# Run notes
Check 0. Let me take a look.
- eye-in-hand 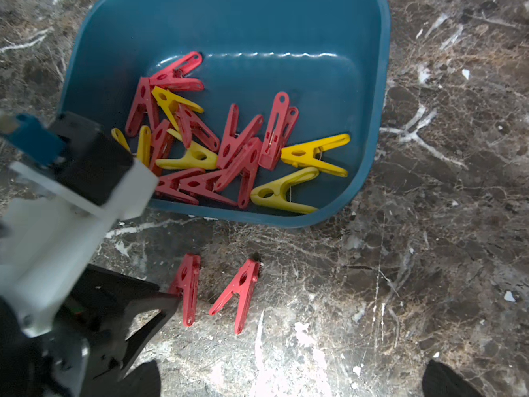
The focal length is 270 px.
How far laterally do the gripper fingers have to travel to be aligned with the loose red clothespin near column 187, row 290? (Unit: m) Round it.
left 0.09

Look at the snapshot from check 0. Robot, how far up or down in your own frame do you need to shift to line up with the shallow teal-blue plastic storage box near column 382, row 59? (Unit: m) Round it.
up 0.10

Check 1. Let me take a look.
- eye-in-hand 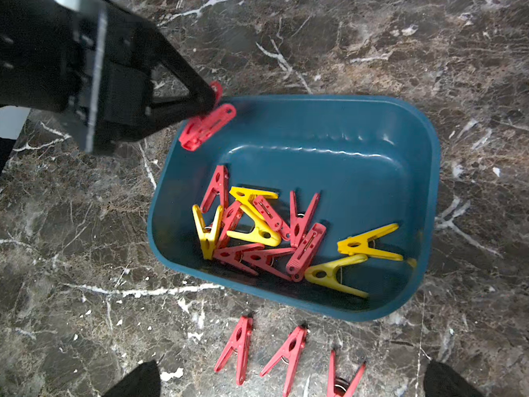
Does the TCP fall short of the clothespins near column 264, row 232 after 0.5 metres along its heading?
Nope.

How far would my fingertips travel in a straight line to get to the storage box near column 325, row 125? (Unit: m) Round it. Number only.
0.22

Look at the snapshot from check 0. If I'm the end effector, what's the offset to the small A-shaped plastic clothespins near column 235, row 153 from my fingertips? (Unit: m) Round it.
left 0.05, then up 0.03, then forward 0.17

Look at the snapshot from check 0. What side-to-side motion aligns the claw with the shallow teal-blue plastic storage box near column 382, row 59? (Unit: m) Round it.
right 0.05

